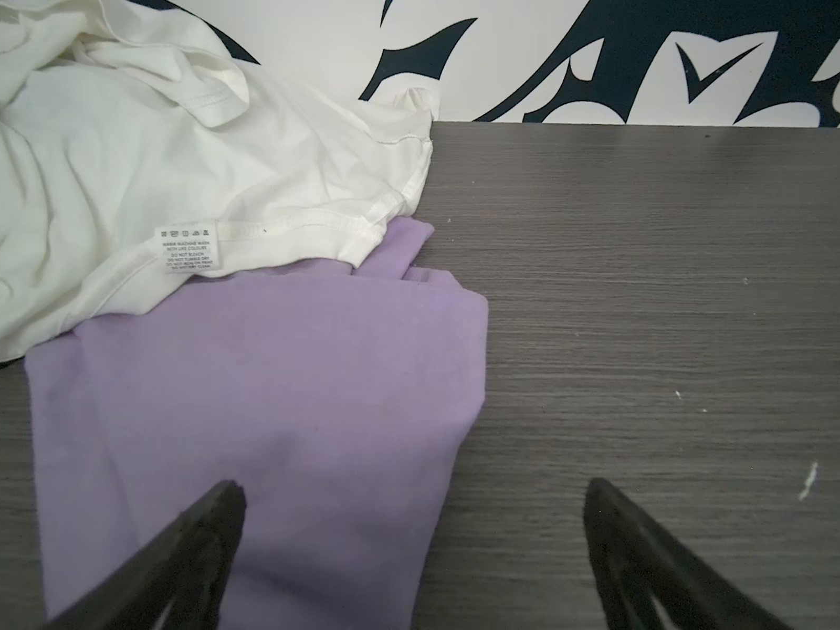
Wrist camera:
<question>Do we move right or left to line up with the lilac cloth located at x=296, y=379?
A. left B. right</question>
<answer>A</answer>
<question>closest to fingertips? the white garment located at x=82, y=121 / the printed label
A. the printed label B. the white garment</question>
<answer>A</answer>
<question>By how much should the gripper move forward to bring its tips level with the lilac cloth?
A. 127 millimeters B. 254 millimeters C. 63 millimeters</question>
<answer>C</answer>
